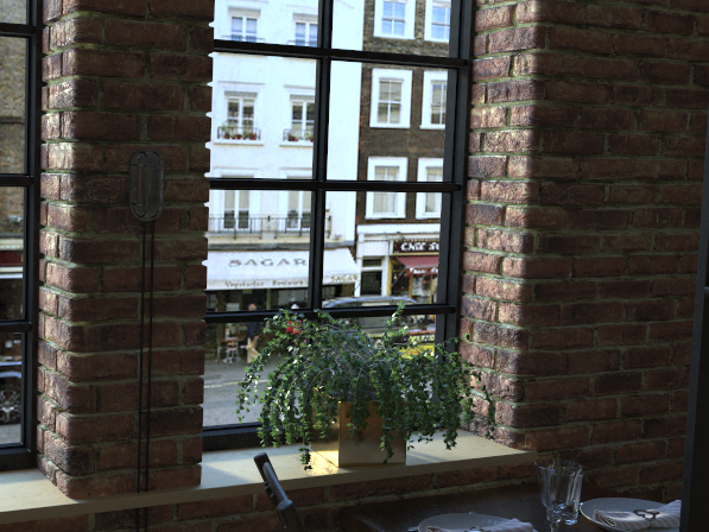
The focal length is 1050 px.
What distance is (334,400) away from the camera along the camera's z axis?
249 centimetres

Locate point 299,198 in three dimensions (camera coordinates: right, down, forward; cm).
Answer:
(-14, -18, 275)

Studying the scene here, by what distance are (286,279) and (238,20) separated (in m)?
0.68

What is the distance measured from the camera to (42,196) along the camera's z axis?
2.31 meters

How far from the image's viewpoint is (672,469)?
316 cm

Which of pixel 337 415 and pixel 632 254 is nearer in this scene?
pixel 337 415

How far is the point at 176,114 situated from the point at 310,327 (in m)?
0.80

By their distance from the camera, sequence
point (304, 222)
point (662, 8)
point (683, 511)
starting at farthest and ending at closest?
point (662, 8) > point (304, 222) > point (683, 511)

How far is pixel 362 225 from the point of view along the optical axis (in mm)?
2865

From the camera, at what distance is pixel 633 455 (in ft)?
10.1

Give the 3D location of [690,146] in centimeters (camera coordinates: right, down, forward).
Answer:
(91, -33, 307)

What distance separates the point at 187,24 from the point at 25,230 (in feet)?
2.00

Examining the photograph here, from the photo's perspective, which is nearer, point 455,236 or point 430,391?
point 430,391

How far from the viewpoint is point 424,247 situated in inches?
117

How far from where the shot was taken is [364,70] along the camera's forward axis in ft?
9.25

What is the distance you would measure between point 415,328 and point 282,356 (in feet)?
1.40

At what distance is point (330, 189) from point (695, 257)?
1.08m

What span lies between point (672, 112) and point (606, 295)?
535 mm

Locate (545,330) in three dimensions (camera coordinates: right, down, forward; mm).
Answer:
(492, 169, 2855)

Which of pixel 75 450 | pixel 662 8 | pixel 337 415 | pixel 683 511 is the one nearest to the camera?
pixel 683 511

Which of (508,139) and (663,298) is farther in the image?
(663,298)

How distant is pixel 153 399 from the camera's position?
2.26 m

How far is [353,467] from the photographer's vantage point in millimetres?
2573
